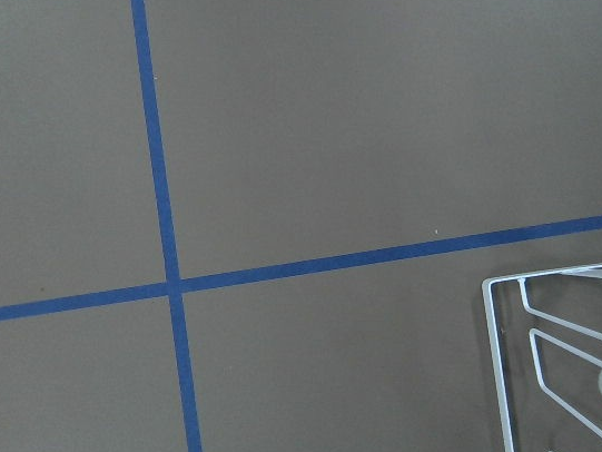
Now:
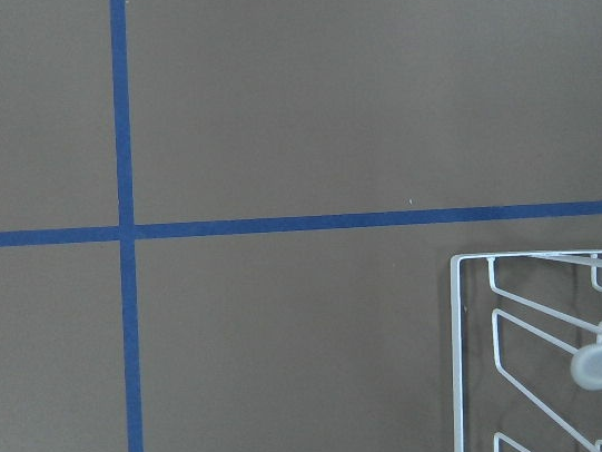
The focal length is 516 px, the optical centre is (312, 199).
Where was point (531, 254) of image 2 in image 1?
[561, 271]
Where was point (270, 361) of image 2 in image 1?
[318, 397]
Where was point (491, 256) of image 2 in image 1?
[521, 277]
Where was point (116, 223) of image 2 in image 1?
[163, 279]
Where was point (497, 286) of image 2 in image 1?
[531, 306]
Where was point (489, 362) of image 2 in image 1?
[532, 381]
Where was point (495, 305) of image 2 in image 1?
[532, 325]
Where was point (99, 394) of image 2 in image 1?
[162, 442]
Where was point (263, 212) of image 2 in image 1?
[297, 255]
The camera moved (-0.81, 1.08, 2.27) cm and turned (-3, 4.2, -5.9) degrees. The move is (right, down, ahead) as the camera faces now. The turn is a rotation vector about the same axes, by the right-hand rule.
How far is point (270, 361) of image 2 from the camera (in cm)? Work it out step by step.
Same point in image 1: (318, 397)
Lens distortion: small
With the camera's turn undone = (318, 397) rotated by (3, -4.2, 5.9) degrees = (262, 365)
Shift in x = 262 - 270 = -8 px, too small to triangulate
Depth by eye ≈ 36.8 cm
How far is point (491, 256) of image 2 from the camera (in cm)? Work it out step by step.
Same point in image 1: (521, 277)
Lens distortion: small
With the camera's turn undone = (521, 277) rotated by (3, -4.2, 5.9) degrees = (470, 266)
Shift in x = 470 - 491 = -21 px
Pixels from centre = 470 - 312 = 158 px
Depth = (focal length × move right - pixels from centre × move ahead) / shift = (516 × (-0.81) - 158 × 2.27) / (-21) = (-417.96 - 358.66) / (-21) = -776.62 / (-21) = 37.0 cm
